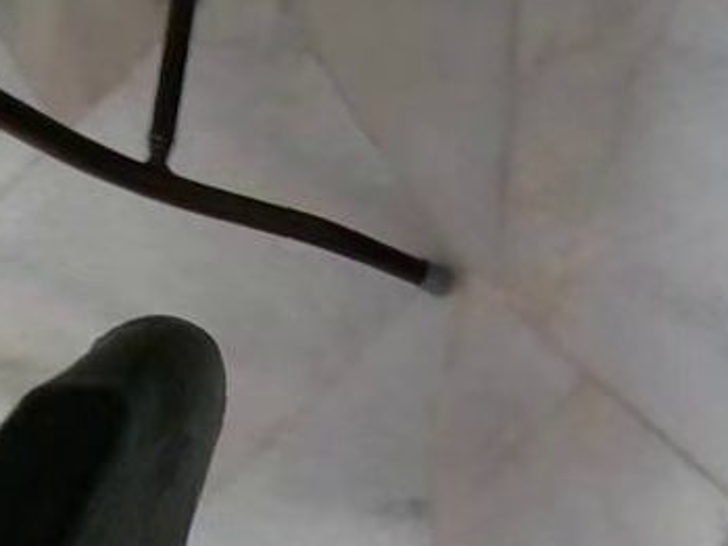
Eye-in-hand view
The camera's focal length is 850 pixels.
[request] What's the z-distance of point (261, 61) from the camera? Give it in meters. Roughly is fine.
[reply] 0.79
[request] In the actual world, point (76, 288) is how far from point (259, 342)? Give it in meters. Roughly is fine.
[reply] 0.17
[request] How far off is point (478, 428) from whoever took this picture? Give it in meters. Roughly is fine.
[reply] 0.66
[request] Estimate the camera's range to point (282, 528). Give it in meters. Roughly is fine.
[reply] 0.66
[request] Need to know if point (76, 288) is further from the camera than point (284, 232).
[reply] Yes
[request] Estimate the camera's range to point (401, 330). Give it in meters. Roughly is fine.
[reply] 0.70
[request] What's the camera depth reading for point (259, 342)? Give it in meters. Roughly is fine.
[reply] 0.70
